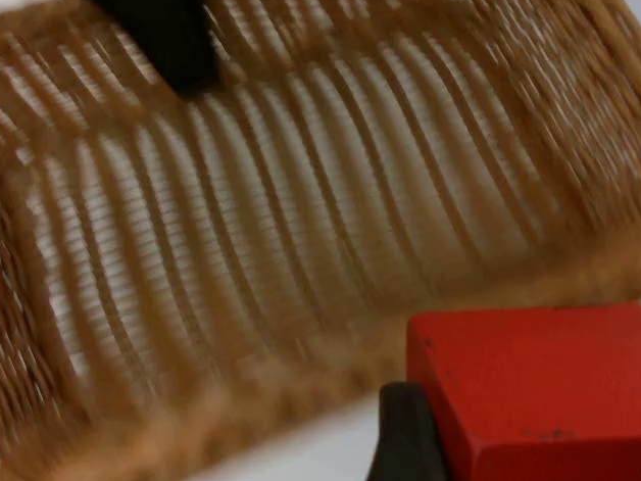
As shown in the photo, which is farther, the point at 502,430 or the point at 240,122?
the point at 240,122

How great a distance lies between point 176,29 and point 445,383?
19.6 centimetres

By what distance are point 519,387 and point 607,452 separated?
0.050ft

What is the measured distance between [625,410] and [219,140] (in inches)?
10.00

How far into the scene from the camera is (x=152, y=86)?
30.3 centimetres

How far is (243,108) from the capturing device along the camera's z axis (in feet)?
1.020

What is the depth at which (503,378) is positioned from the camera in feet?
0.307

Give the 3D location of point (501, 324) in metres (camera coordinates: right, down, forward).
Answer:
(0.033, 0.015, 0.113)

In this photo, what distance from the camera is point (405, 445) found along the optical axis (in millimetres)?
89

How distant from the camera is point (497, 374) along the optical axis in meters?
0.095

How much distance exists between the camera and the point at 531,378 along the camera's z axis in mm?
93

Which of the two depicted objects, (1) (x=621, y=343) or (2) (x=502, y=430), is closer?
(2) (x=502, y=430)

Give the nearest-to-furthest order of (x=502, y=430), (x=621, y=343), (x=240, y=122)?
(x=502, y=430) → (x=621, y=343) → (x=240, y=122)

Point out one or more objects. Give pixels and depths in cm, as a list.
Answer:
- red block (533, 394): 8.9 cm

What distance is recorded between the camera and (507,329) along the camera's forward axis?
0.111 metres

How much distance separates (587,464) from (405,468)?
0.023 metres

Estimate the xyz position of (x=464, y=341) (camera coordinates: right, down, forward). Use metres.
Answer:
(0.025, 0.017, 0.107)

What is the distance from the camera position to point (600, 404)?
8.5cm
